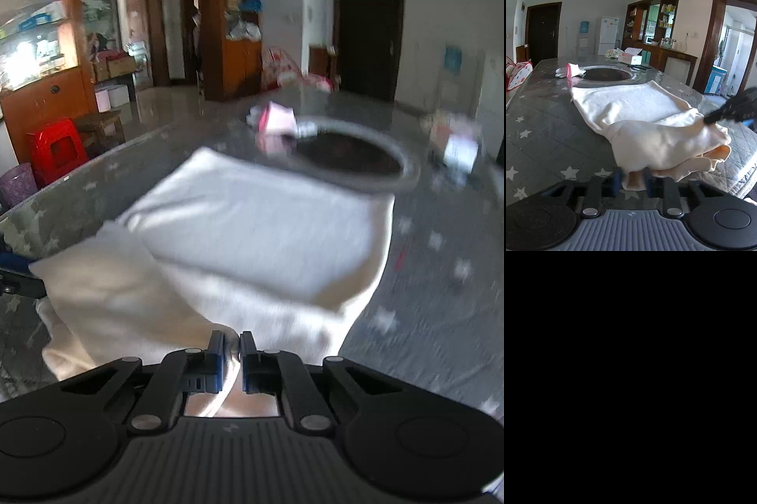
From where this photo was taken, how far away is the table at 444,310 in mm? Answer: 229 millimetres
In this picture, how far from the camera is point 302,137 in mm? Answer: 523 millimetres
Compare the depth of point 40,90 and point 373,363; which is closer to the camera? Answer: point 373,363
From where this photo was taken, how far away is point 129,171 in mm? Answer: 409 millimetres
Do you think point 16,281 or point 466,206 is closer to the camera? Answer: point 16,281
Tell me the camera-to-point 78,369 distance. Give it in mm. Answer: 149 millimetres
